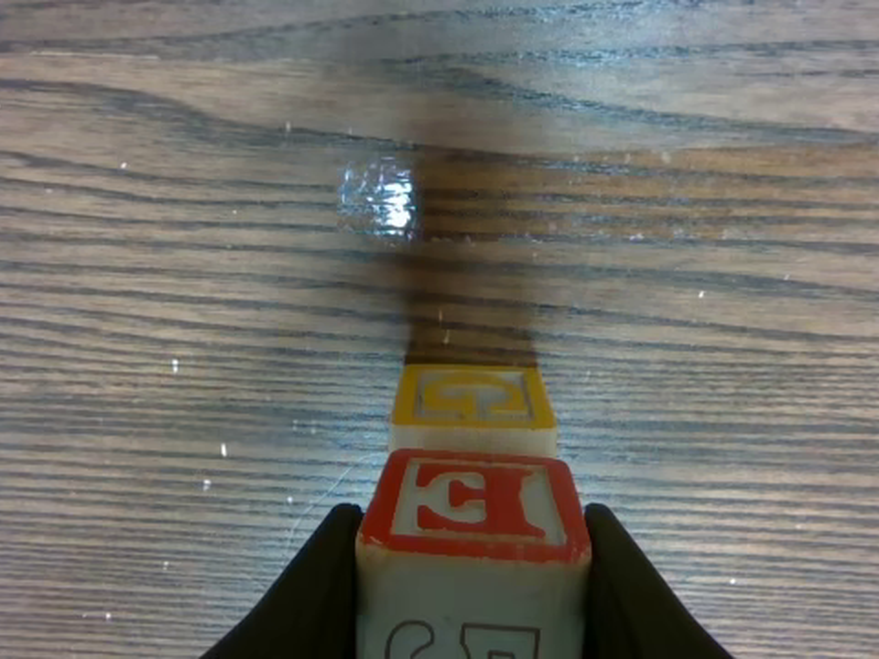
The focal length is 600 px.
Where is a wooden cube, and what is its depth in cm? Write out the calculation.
Position in the image: (473, 539)
Endpoints: (358, 553), (590, 553)
Size in pixels = 590 - 358 = 232 px
True size: about 3.0 cm
Distance from the camera = focal length * true size / size in pixels = 600 * 3.0 / 232 = 7.8 cm
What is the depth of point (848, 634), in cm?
15.3
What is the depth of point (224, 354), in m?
0.13
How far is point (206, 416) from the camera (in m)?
0.14
